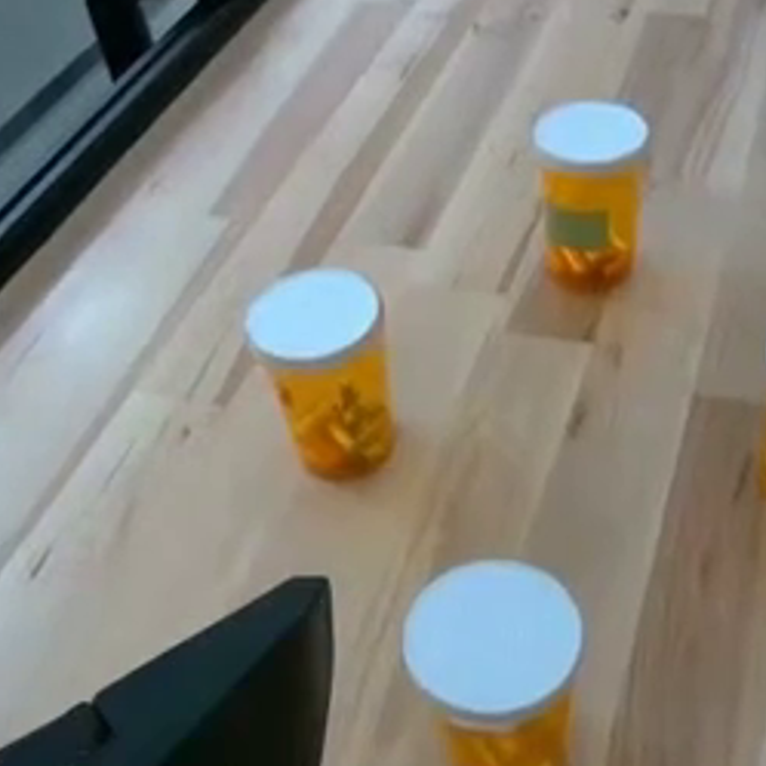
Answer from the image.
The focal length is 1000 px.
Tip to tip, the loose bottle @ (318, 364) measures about 7.5 centimeters.
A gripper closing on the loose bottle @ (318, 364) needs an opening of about 3.9 centimeters.
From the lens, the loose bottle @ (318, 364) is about 32.1 centimeters away.
